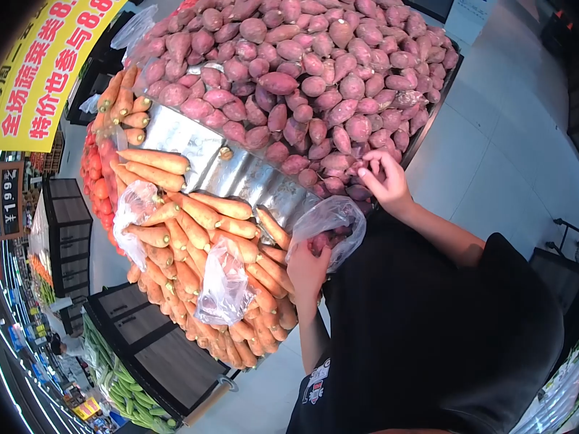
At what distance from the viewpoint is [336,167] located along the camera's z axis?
0.498 meters

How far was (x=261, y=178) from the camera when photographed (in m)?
0.586

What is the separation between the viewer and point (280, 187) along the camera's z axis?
0.617 m

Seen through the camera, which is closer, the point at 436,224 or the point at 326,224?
the point at 436,224

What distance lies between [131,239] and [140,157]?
215mm

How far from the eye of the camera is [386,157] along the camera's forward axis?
0.369 meters

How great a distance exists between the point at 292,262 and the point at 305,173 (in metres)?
0.213

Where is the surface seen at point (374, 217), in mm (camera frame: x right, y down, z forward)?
(220, 0, 546)

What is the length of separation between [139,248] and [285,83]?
51.8cm

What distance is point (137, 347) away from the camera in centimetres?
137.3

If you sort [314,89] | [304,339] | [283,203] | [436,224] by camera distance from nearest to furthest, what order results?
[436,224]
[314,89]
[304,339]
[283,203]

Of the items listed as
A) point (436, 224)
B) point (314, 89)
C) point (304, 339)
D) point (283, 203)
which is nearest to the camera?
point (436, 224)

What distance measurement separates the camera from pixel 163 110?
0.467m

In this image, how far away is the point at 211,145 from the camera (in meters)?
0.521

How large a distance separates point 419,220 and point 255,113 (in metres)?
0.420

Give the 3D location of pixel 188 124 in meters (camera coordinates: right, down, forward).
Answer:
(-0.258, -0.235, 0.488)

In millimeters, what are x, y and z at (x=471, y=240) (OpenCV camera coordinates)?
(351, 41, 322)

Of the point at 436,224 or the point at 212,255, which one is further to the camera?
the point at 212,255

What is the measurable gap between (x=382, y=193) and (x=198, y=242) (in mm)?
440

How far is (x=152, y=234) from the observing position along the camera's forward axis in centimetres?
47.5

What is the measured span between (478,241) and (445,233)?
81 millimetres

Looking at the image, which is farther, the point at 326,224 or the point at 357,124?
the point at 326,224

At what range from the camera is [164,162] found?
1.590 ft
